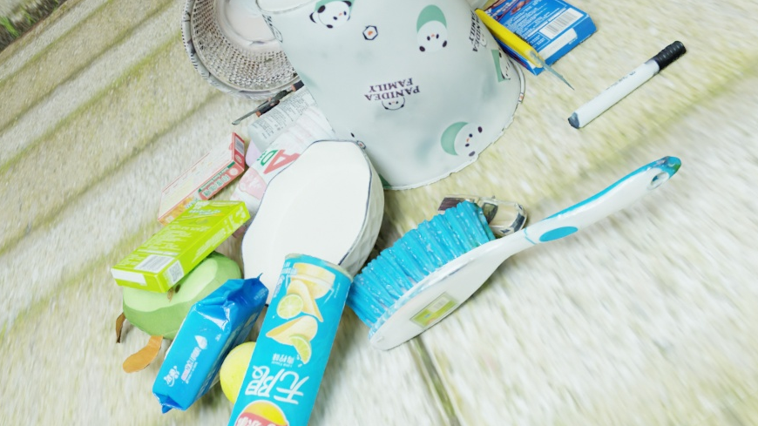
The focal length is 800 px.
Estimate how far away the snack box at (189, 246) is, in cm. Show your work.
Edges: (130, 287), (240, 201)
Real size ≈ 16.2 cm
Size in pixels = √((240 - 130)² + (287 - 201)²) = 140 px
Depth = focal length · real size / size in pixels = 800 · 16.2 / 140 = 92.6 cm
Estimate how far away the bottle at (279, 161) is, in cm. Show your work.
Edges: (234, 199), (322, 114)
Real size ≈ 15.8 cm
Size in pixels = √((322 - 234)² + (199 - 114)²) = 122 px
Depth = focal length · real size / size in pixels = 800 · 15.8 / 122 = 103.6 cm
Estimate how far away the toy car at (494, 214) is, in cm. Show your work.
Edges: (445, 196), (522, 227)
Real size ≈ 8.1 cm
Size in pixels = √((522 - 445)² + (227 - 196)²) = 83 px
Depth = focal length · real size / size in pixels = 800 · 8.1 / 83 = 78.1 cm
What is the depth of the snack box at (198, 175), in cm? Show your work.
Edges: (157, 218), (245, 146)
Real size ≈ 16.5 cm
Size in pixels = √((245 - 157)² + (218 - 146)²) = 114 px
Depth = focal length · real size / size in pixels = 800 · 16.5 / 114 = 115.8 cm
